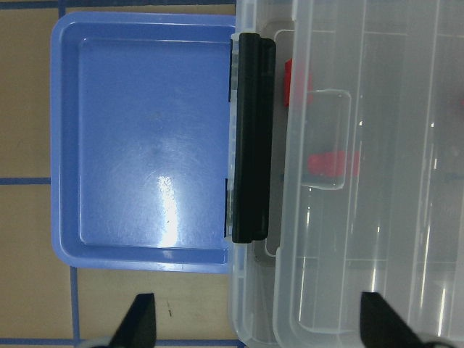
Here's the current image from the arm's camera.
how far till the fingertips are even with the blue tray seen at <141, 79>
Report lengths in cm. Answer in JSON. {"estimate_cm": 30.8}
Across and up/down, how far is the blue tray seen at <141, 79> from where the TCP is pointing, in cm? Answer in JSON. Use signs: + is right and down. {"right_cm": -13.7, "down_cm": -15.5}
